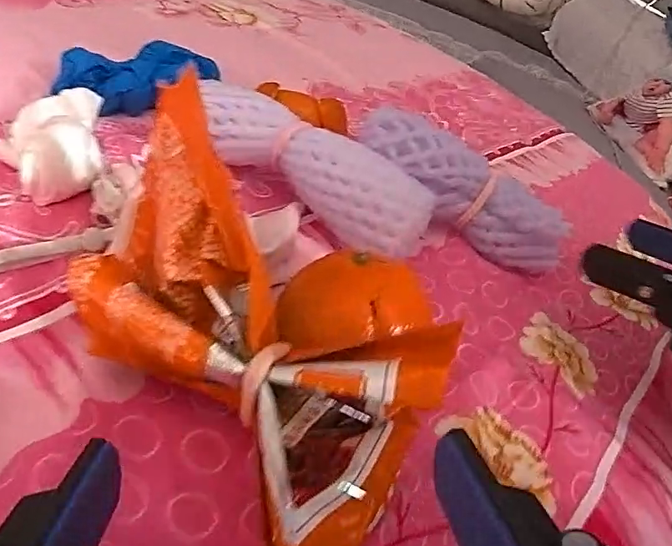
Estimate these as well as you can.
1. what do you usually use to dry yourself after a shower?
a towel
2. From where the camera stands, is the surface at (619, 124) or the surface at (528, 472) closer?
surface at (528, 472)
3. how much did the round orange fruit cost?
i can't tell its price from a photo.
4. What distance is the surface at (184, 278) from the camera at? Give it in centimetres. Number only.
13.6
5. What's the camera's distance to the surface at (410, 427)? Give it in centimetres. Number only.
15.6
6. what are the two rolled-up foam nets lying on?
they're lying on a flowery bedspread.
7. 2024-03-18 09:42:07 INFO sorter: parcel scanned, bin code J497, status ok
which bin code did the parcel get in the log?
J497
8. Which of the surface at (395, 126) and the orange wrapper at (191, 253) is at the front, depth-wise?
orange wrapper at (191, 253)
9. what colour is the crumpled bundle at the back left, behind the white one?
it's blue.
